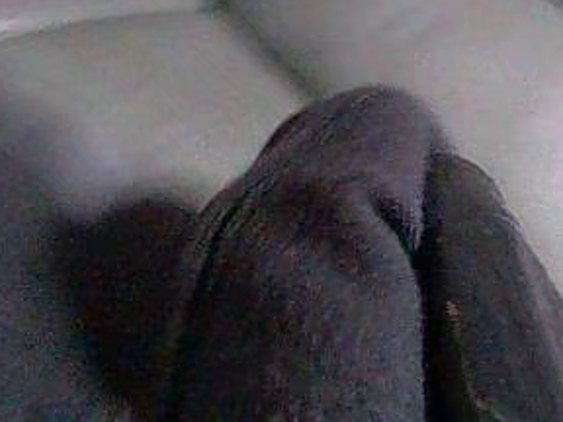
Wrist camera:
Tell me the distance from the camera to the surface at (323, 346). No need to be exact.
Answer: 62 mm
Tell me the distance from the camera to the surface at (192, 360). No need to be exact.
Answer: 66 mm
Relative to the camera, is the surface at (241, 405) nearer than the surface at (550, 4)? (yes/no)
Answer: yes
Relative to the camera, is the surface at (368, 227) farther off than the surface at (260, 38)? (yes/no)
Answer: no
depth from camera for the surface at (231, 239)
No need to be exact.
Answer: 73 mm
